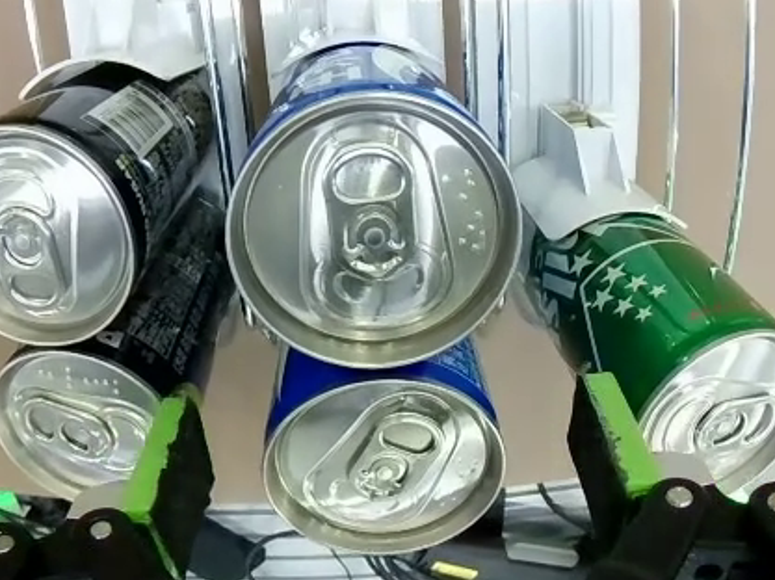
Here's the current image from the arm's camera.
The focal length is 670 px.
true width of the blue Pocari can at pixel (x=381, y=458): 48 mm
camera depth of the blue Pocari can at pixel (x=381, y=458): 132 mm
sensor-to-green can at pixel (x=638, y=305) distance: 148 mm
